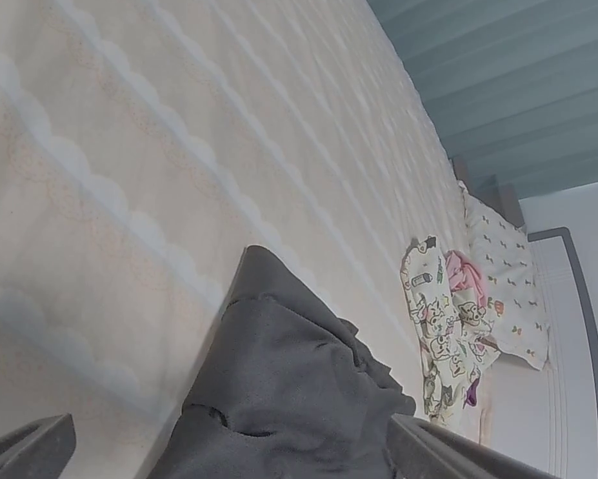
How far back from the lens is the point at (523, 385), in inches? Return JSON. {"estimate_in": 42.9}
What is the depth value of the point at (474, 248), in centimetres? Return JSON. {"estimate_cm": 123.5}
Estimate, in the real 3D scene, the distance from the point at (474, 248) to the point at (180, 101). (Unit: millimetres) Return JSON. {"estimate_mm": 1269}
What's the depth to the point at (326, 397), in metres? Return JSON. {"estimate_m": 0.223}
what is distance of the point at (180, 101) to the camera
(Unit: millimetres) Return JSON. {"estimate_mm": 218}
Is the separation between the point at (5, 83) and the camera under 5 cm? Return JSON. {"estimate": false}
